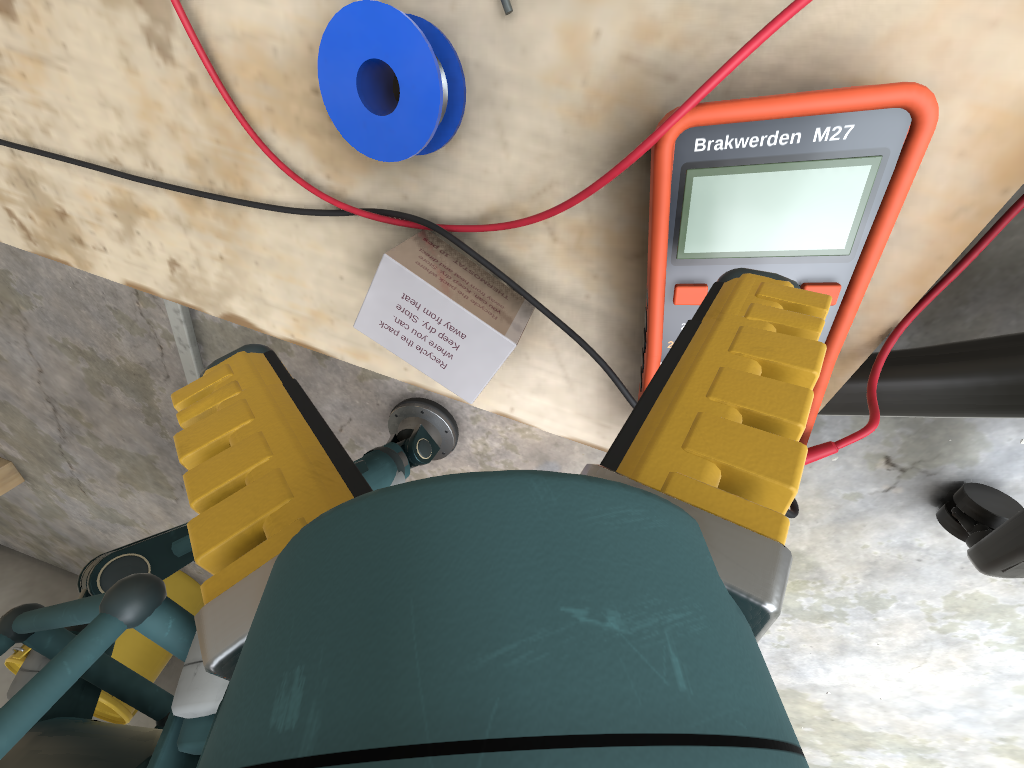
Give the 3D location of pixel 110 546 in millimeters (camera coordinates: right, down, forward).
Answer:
(-1046, 424, 1095)

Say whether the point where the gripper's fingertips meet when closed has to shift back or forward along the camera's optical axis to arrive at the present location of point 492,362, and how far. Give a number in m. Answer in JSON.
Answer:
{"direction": "forward", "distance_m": 0.079}

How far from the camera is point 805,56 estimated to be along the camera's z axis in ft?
0.489

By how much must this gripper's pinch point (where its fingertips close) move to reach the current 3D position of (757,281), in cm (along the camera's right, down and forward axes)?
(6.0, -1.5, -2.3)

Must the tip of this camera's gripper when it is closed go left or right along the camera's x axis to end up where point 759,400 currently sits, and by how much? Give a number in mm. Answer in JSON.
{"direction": "right", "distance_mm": 46}

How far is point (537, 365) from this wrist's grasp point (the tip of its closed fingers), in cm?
12.9

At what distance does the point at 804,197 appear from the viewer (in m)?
0.140

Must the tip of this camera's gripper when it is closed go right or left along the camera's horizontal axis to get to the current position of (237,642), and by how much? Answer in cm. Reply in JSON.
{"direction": "left", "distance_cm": 3.0}

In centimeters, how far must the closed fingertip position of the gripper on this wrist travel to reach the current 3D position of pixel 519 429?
42.9

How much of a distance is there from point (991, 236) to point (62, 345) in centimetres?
104.3

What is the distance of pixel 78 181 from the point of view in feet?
0.825

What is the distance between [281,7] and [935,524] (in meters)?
0.719

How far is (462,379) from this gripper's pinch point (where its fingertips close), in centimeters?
9.2

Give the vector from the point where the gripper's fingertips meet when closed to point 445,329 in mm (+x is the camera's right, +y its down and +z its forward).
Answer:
(-26, -16, 76)

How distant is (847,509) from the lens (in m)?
0.489

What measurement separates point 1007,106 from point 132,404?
1.008 m

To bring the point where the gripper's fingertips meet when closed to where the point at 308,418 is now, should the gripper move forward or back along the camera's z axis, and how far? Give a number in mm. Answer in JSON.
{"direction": "back", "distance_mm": 30}

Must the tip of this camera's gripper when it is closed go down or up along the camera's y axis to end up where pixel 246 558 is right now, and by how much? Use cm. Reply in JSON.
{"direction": "down", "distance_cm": 3.5}

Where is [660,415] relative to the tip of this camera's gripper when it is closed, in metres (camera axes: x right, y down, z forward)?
(0.030, 0.014, -0.046)

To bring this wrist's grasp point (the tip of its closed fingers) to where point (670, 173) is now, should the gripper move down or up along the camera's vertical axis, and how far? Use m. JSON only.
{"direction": "up", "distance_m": 0.064}
